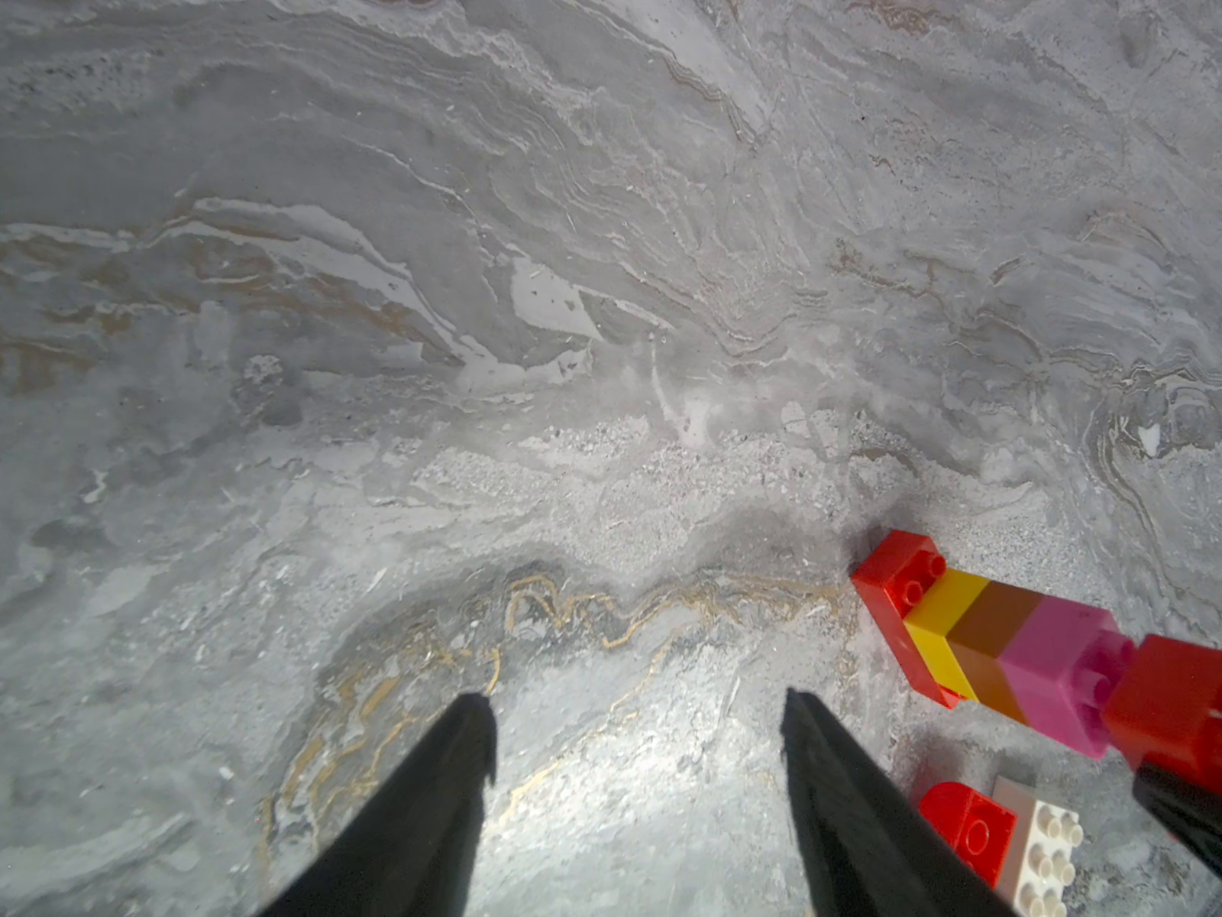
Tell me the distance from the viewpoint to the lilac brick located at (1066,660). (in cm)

Roughly 16.1 cm from the viewpoint.

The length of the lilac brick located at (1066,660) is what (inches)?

close to 1.7 in

